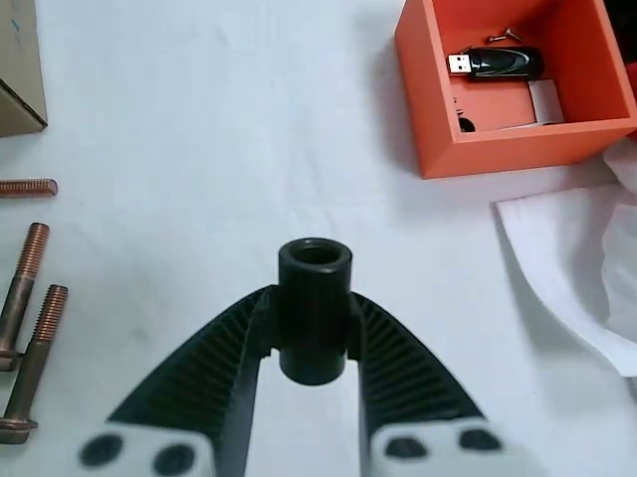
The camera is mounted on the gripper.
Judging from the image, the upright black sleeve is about 44 mm long.
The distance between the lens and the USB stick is 271 mm.
